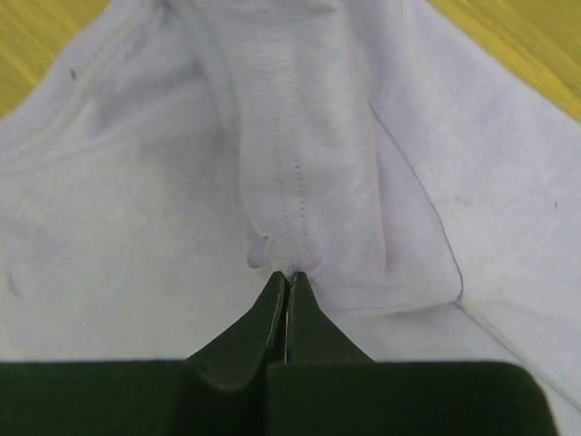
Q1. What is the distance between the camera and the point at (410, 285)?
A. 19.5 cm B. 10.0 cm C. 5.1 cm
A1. A

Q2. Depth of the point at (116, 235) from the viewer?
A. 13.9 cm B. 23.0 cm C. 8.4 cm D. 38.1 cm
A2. B

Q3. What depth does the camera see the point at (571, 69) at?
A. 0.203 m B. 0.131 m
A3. A

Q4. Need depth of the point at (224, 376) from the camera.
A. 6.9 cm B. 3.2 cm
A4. A

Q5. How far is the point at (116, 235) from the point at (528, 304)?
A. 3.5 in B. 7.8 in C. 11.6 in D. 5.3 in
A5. B

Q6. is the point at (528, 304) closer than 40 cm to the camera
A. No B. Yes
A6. B

